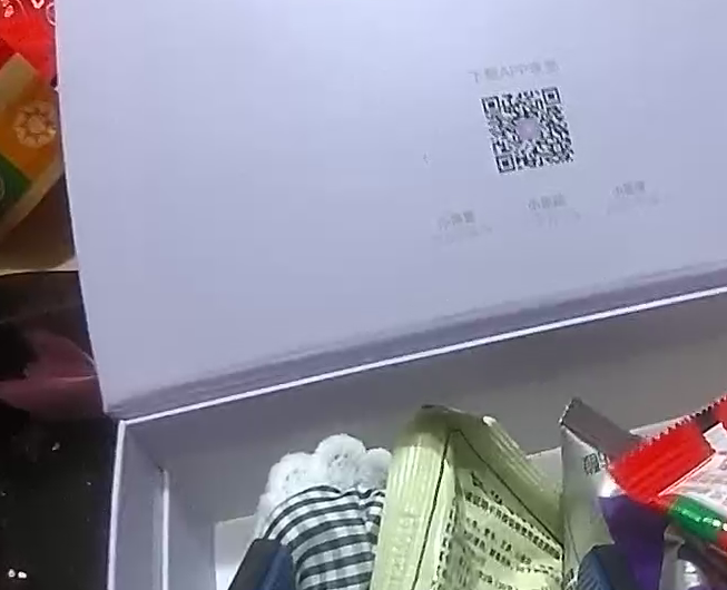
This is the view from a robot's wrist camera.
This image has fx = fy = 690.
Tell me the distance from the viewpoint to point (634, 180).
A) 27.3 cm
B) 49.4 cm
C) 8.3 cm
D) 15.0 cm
D) 15.0 cm
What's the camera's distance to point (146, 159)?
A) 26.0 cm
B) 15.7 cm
B) 15.7 cm
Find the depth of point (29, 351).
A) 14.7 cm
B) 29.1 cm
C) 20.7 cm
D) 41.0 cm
C) 20.7 cm
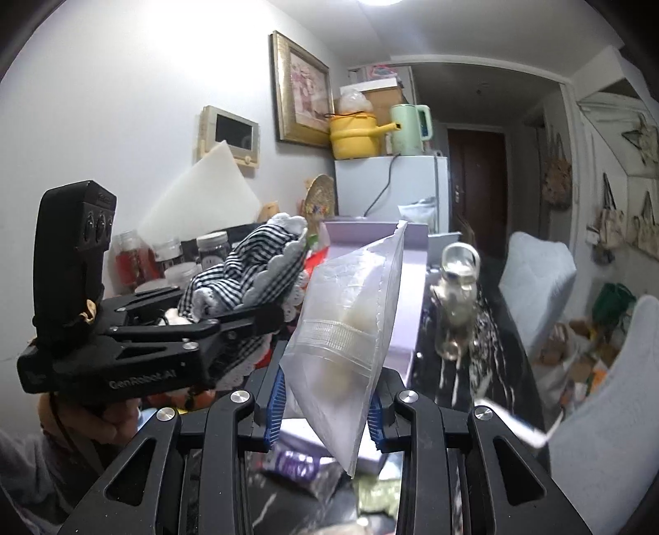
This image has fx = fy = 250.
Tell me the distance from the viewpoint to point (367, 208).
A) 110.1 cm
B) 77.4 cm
A) 110.1 cm
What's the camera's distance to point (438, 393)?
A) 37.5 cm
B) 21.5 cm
A) 37.5 cm
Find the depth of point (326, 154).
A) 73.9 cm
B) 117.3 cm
B) 117.3 cm
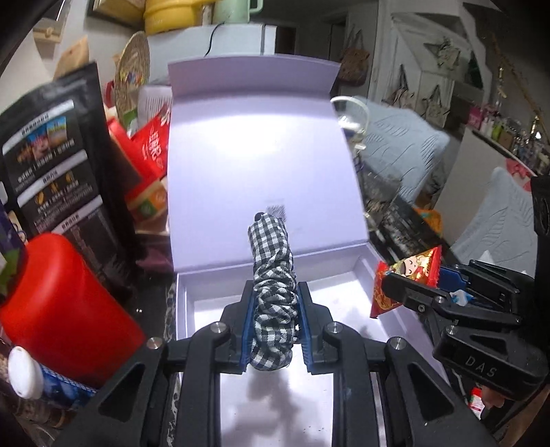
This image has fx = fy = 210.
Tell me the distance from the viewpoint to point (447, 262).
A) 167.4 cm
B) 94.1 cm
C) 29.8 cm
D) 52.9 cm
C) 29.8 cm
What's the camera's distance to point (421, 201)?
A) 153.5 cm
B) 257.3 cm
A) 153.5 cm
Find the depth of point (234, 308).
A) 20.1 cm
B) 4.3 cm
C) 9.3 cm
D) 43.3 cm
C) 9.3 cm
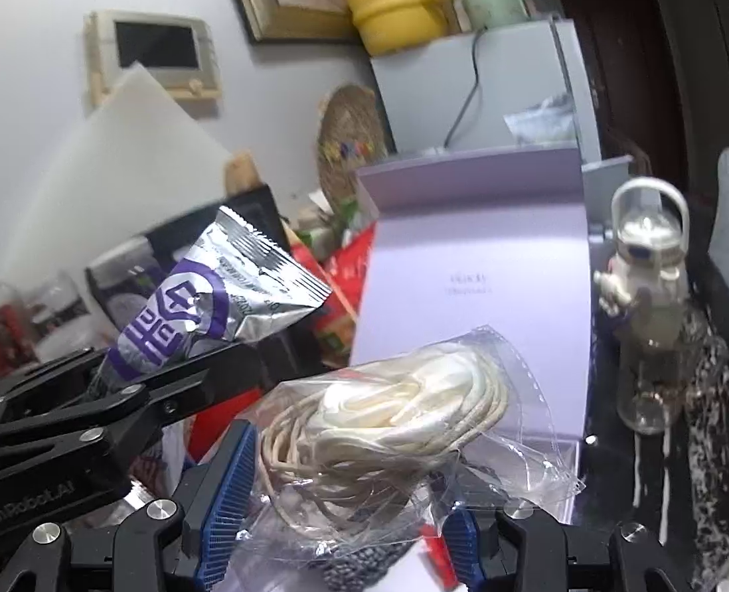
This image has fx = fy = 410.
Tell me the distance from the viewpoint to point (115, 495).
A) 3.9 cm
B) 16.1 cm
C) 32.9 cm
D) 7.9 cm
D) 7.9 cm
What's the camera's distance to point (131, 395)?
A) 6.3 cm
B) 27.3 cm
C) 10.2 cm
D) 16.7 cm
C) 10.2 cm
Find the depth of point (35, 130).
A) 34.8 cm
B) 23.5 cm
A) 34.8 cm
